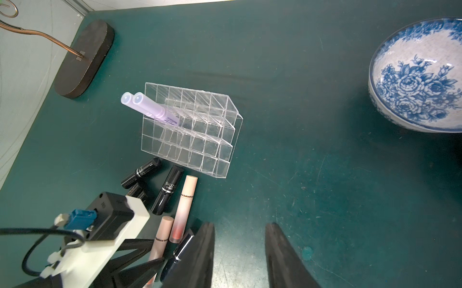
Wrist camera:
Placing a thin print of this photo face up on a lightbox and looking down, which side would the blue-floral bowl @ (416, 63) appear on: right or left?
Right
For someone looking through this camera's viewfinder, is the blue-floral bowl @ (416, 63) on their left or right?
Right
